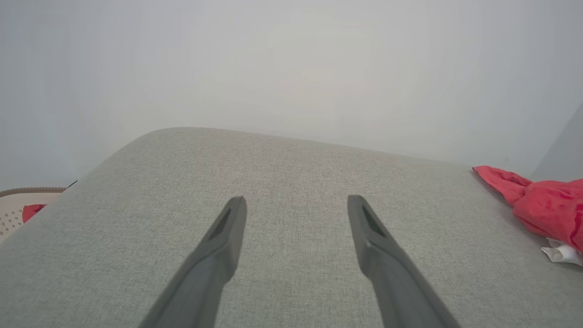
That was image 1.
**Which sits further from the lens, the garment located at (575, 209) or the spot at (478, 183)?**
the spot at (478, 183)

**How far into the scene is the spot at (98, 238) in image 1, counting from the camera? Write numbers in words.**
two hundred forty-eight millimetres

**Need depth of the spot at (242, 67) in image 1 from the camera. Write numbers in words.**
six hundred fifteen millimetres

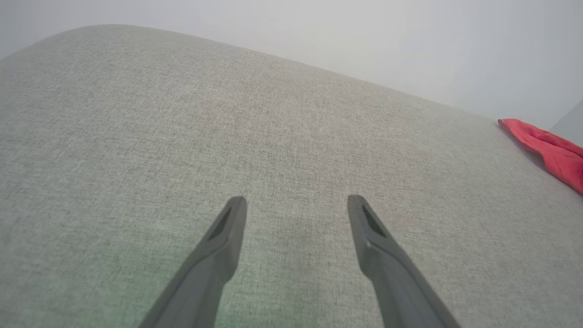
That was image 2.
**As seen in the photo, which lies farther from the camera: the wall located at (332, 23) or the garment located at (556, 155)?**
the wall

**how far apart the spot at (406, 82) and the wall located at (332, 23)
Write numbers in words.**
two hundred nine millimetres

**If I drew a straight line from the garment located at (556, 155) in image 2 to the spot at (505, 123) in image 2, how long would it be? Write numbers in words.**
ninety millimetres

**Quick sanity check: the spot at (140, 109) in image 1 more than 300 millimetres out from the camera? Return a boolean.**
true

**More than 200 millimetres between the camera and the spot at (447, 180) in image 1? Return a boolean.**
true

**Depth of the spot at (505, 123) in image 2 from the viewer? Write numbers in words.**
three hundred forty-eight millimetres

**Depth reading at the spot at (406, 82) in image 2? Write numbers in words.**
five hundred seventy millimetres

